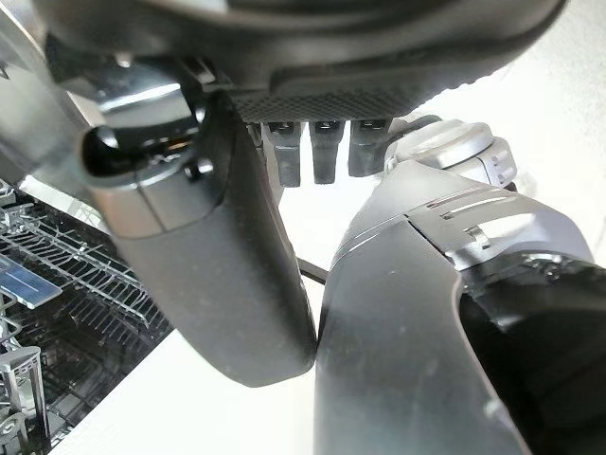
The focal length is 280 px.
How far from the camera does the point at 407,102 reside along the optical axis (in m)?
0.066

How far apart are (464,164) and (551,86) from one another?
491 millimetres

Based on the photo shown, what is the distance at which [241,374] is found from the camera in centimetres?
7.6

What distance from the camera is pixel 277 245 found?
0.063m

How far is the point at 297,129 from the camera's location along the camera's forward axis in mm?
113

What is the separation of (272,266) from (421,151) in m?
0.239

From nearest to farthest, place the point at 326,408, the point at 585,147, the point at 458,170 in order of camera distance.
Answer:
the point at 326,408, the point at 458,170, the point at 585,147

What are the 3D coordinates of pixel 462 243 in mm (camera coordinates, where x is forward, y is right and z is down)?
(94, 52, 2)

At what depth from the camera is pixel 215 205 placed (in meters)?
0.049

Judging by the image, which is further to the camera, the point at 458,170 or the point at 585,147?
the point at 585,147

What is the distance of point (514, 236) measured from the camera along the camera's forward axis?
0.091 metres

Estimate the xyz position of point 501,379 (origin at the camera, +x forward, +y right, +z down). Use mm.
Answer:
(74, 51, 37)

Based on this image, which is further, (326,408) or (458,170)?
(458,170)

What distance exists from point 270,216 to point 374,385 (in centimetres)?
4.3

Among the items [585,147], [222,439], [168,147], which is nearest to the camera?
[168,147]

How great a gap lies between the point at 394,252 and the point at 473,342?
31 mm

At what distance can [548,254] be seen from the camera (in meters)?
0.087

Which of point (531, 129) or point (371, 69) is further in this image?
point (531, 129)

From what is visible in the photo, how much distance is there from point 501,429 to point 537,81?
0.719m

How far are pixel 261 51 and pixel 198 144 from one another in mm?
18

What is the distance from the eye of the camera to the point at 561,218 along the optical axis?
3.58 inches

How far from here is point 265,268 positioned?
0.060m

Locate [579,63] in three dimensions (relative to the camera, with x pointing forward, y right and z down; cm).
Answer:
(50.8, 50.1, -31.3)
